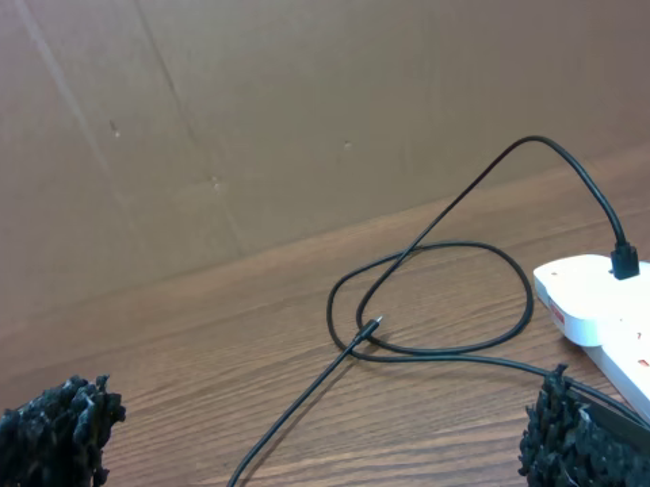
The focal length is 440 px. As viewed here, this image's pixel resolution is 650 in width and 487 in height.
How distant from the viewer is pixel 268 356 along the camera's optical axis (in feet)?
1.388

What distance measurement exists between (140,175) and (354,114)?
0.309 meters

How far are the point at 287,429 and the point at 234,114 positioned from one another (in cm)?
40.6

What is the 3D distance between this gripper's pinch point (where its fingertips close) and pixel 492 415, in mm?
242

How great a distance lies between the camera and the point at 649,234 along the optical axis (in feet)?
1.350

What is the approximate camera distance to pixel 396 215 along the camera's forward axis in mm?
619

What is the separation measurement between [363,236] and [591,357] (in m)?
0.329

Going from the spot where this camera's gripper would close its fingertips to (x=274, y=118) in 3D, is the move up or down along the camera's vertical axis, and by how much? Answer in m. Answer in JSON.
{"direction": "up", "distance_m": 0.200}

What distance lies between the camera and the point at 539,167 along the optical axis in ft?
1.969

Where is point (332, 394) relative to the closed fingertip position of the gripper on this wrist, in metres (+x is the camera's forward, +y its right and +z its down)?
(0.259, 0.007, 0.087)

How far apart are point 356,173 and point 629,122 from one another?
36.5cm

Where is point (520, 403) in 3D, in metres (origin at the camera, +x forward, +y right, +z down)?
(0.293, 0.131, 0.107)

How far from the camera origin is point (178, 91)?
566mm

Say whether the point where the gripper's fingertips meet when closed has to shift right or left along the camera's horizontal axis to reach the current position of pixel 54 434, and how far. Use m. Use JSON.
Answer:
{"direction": "left", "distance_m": 0.047}

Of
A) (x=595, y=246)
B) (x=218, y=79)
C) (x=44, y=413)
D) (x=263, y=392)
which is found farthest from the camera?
(x=218, y=79)

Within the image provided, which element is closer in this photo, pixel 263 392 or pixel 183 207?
pixel 263 392

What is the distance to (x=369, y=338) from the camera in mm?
399

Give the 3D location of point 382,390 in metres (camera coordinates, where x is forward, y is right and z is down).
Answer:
(0.343, 0.045, 0.114)

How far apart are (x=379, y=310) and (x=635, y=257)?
0.222 metres

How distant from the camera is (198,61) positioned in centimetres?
55.1

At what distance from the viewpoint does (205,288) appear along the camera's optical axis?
59.8 cm

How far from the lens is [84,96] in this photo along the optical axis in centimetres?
57.0

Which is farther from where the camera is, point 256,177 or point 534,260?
point 256,177

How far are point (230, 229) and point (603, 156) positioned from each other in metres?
0.523

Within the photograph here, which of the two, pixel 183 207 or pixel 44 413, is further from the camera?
pixel 183 207

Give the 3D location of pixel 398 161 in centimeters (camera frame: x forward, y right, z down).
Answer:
(60.2, 10.1, -11.2)

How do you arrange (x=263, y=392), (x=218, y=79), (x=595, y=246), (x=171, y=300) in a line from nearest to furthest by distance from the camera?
(x=263, y=392) < (x=595, y=246) < (x=218, y=79) < (x=171, y=300)
